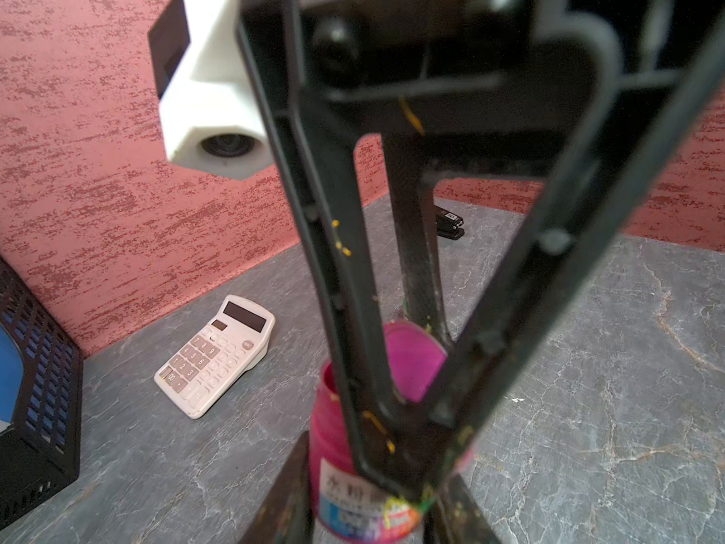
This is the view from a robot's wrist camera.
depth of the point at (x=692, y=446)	25 cm
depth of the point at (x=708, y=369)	30 cm
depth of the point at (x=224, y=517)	27 cm
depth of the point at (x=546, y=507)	24 cm
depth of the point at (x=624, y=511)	23 cm
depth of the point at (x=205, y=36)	8 cm
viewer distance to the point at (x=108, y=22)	43 cm
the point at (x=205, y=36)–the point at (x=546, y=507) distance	33 cm
